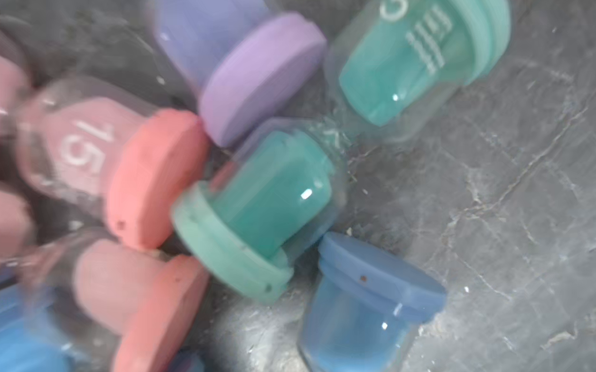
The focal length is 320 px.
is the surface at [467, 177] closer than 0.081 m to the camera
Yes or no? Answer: No
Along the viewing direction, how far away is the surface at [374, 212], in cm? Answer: 12.5 cm
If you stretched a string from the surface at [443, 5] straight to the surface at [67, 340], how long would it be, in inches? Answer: 5.6 in
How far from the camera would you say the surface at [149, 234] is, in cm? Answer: 9.8 cm
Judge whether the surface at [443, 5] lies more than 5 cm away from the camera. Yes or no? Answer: Yes
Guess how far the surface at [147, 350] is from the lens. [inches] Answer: 3.5 in
